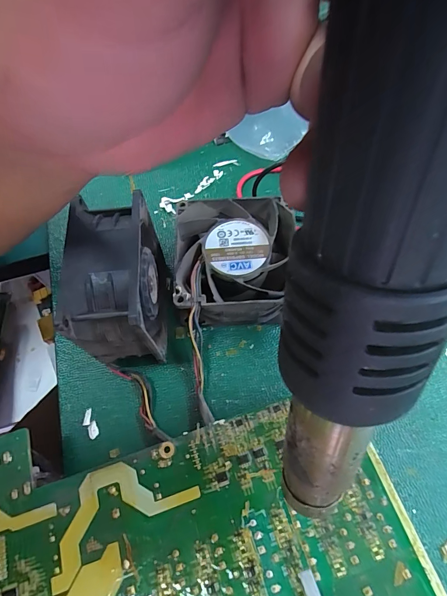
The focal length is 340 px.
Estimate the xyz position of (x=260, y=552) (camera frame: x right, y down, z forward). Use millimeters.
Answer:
(17, 115, 155)

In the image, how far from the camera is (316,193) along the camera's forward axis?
69 millimetres

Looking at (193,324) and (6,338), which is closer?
(193,324)

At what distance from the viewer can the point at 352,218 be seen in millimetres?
71

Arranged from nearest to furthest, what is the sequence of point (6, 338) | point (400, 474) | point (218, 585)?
1. point (218, 585)
2. point (400, 474)
3. point (6, 338)

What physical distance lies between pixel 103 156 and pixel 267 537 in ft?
0.559

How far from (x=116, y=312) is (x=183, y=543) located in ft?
0.365

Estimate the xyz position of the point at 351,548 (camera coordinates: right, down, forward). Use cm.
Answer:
(5.8, 11.3, 15.4)

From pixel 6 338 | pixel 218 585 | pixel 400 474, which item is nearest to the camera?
pixel 218 585

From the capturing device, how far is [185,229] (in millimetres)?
233

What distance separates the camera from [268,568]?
152 millimetres

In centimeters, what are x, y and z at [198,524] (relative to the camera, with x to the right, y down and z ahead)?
(-1.2, 10.6, 16.0)

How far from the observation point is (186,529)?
160 mm

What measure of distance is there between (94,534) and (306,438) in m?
0.126

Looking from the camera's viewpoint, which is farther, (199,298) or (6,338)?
(6,338)

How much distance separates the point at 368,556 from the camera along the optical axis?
0.153m

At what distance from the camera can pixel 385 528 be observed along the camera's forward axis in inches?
6.19

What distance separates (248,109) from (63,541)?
197mm

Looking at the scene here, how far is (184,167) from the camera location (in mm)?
297

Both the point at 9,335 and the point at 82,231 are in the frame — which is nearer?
the point at 82,231

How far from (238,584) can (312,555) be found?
0.035 metres

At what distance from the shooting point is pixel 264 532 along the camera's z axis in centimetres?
15.8

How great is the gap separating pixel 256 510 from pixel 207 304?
10.8 centimetres
